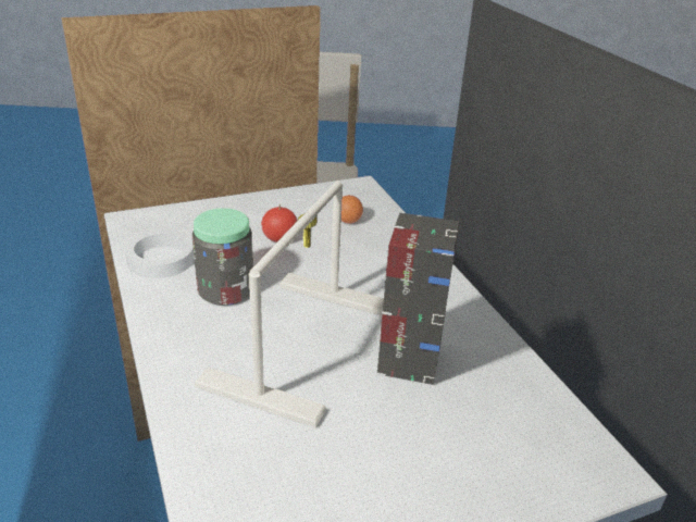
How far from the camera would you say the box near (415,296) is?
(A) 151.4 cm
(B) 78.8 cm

B

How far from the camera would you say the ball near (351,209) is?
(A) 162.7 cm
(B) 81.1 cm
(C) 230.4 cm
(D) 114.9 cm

D

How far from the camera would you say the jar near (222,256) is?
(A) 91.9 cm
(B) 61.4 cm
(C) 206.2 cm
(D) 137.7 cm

A

